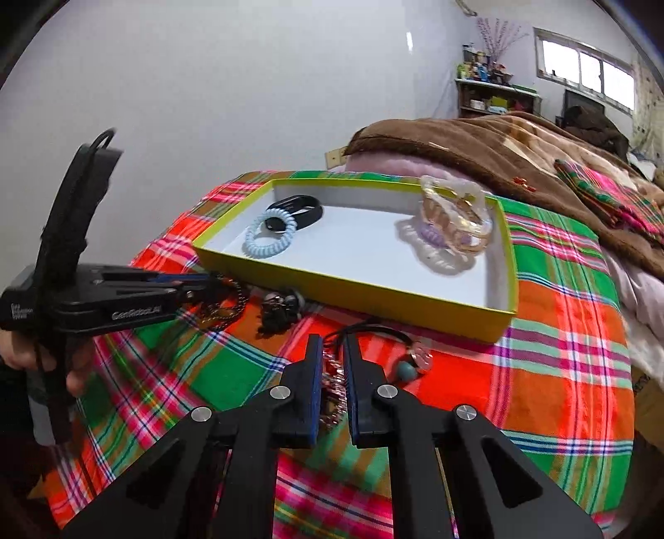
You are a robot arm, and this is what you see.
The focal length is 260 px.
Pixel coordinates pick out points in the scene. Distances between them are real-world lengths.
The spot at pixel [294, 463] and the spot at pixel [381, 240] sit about 19.5 centimetres from each other.
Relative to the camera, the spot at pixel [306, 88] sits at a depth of 88.3 centimetres.
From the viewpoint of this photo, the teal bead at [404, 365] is 13.6 centimetres away.
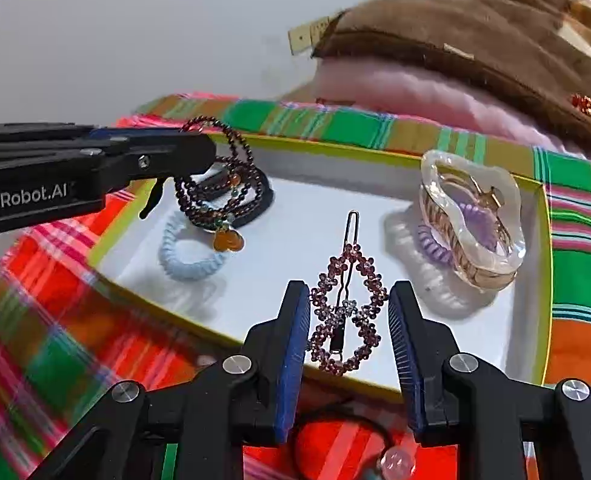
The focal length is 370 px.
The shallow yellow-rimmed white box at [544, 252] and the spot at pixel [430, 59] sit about 29.3 centimetres from each other.
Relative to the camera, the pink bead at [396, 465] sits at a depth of 14.4 centimetres.
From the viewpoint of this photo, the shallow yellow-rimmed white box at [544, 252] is 17.9 centimetres away.
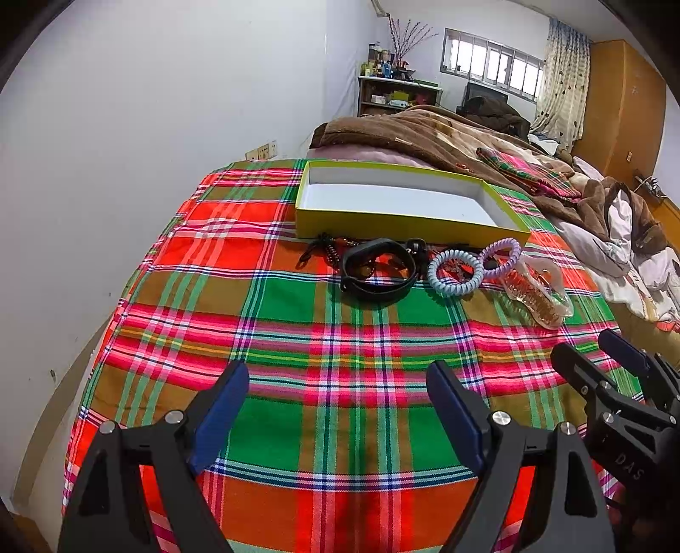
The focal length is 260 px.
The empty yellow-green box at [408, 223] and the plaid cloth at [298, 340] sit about 15.4 centimetres from each other.
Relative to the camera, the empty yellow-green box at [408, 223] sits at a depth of 24.4 centimetres.
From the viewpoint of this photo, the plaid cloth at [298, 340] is 18.4 centimetres away.
